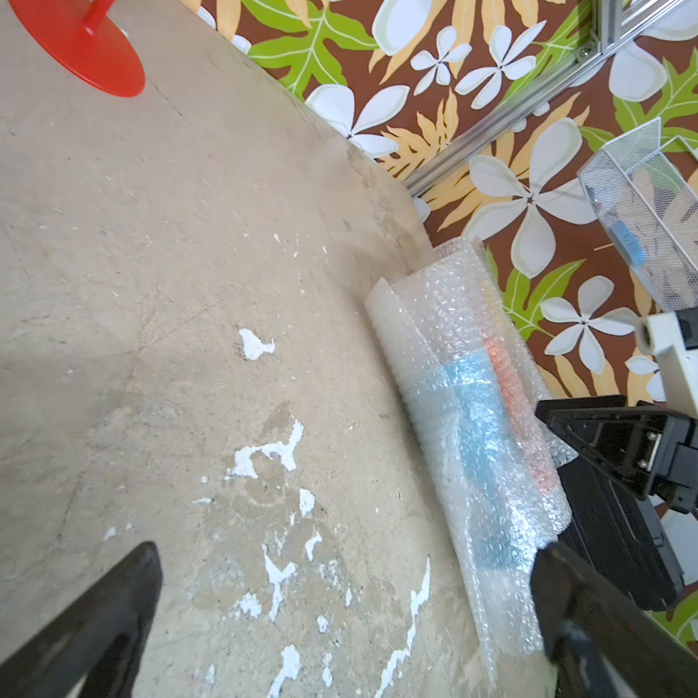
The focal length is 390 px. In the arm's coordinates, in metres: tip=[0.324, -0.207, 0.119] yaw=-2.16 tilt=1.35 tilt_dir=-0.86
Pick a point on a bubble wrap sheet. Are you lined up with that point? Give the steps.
Bubble wrap sheet: pixel (459, 359)
Where the gripper would land if lowered vertically: (130, 626)
Gap right in the image ≈ 0.180 m
Gap up in the image ≈ 0.199 m
Image right, in the arm's axes = (cos(yaw), sin(yaw)) = (cos(-2.16), sin(-2.16)) = (-0.556, -0.831)
Image up, in the arm's axes = (-sin(yaw), cos(yaw)) = (0.831, -0.556)
Move = gap right × image right + gap up × image up = 0.180 × (-0.556, -0.831) + 0.199 × (0.831, -0.556) = (0.065, -0.260) m
Goal = tip + move = (0.324, -0.207) + (0.065, -0.260) = (0.389, -0.467) m
Length of the move = √(0.065² + (-0.260)²) = 0.268 m
Lined up (within 0.02 m)? 0.268 ≥ 0.02, so no
